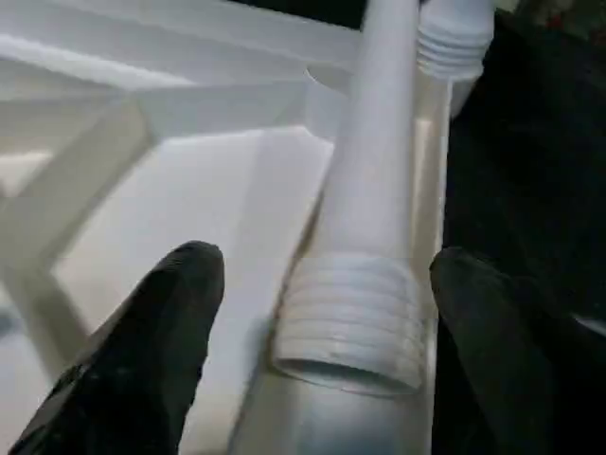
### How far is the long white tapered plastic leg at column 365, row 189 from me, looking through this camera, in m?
0.166 metres.

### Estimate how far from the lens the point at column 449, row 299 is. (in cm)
9.0 centimetres.

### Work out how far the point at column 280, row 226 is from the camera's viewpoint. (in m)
0.195 metres.

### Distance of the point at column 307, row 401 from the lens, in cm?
13.0 centimetres.

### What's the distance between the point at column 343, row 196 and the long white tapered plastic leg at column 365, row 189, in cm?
1.0 centimetres.

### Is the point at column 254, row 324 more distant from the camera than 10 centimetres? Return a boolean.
True

